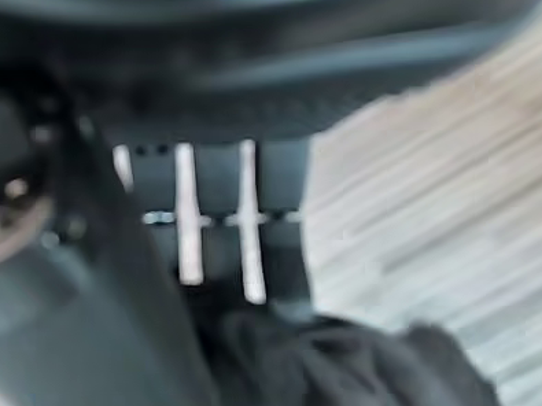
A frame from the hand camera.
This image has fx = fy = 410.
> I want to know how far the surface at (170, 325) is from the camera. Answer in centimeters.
about 8.7 cm
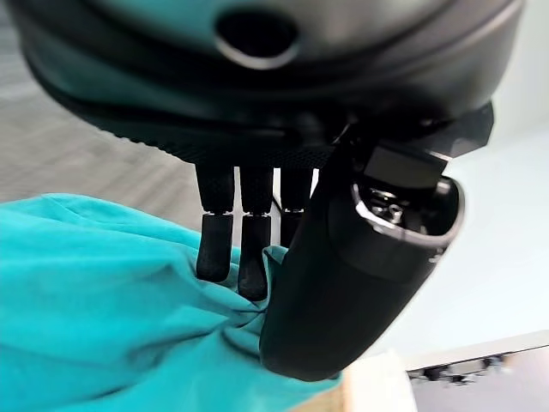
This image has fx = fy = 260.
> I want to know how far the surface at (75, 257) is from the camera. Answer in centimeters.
about 14.5 cm
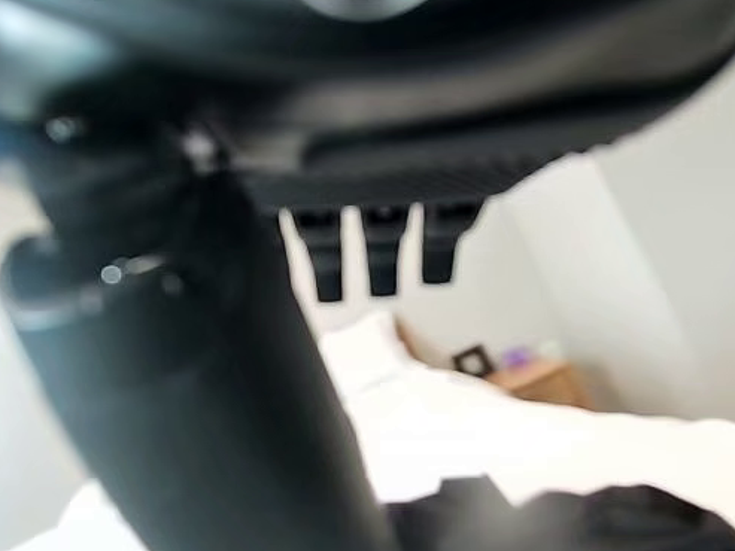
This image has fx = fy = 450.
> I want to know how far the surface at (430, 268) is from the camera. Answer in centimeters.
about 13.9 cm
